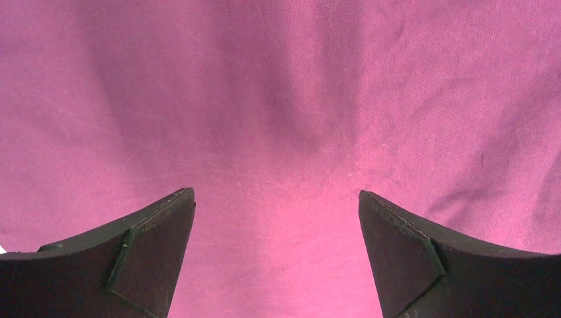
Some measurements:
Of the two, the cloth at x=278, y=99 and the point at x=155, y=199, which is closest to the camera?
the cloth at x=278, y=99

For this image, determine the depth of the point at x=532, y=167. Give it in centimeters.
18.5 cm

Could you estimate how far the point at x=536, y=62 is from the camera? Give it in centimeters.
15.8 cm

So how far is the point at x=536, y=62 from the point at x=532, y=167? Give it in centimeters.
6.8 cm

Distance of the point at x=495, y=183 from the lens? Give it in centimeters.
19.0 cm

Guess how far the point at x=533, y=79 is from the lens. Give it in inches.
6.4 in

